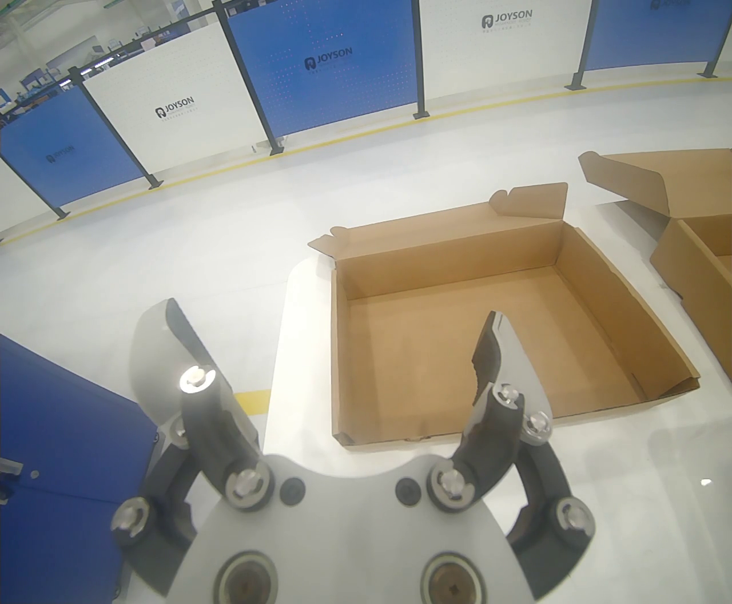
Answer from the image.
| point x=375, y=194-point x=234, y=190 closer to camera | point x=375, y=194 |
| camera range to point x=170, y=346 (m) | 0.08 |
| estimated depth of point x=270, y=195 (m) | 2.36 |
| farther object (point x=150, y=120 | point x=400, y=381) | point x=150, y=120 |
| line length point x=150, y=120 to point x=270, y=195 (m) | 1.76 |
